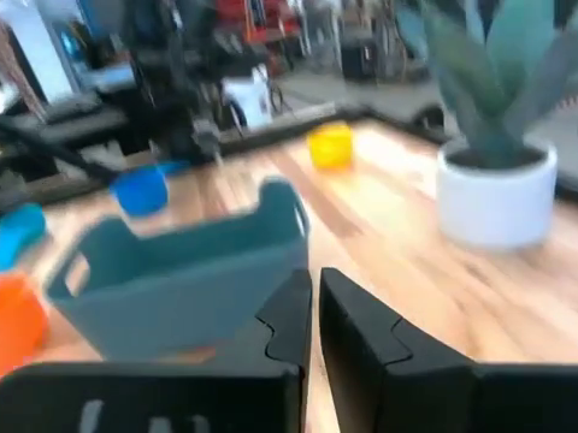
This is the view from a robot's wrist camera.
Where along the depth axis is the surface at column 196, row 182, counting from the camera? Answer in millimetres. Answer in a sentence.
From where the picture was taken, the surface at column 196, row 182 is about 659 millimetres away.
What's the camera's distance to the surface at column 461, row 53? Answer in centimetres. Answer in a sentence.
In camera coordinates, the surface at column 461, row 53 has a depth of 30.1 centimetres.
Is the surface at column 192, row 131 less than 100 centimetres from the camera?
yes
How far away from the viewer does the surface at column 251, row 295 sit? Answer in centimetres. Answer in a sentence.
The distance between the lens and the surface at column 251, row 295 is 28.5 centimetres.
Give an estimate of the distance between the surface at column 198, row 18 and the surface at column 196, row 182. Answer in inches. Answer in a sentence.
The 3D distance between the surface at column 198, row 18 and the surface at column 196, row 182 comes to 9.8 inches.
